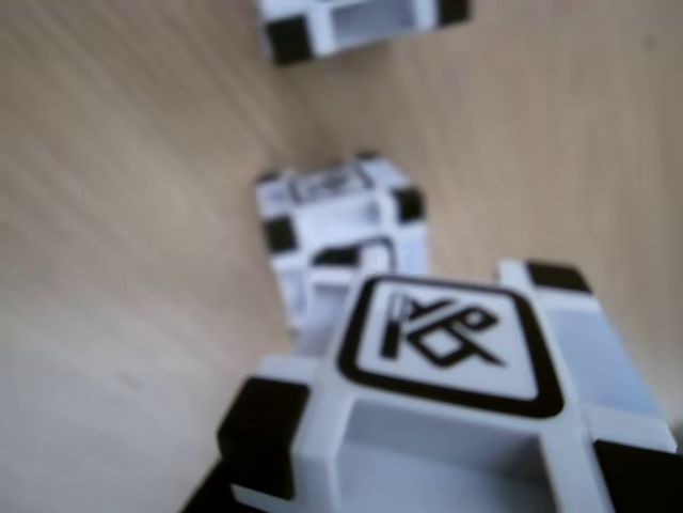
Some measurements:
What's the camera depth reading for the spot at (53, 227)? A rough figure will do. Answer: ~6 inches
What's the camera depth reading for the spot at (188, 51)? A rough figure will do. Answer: ~4 inches
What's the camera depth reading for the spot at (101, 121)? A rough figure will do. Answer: ~5 inches
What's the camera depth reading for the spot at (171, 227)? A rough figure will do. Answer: ~6 inches
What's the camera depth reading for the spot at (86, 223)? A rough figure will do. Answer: ~6 inches
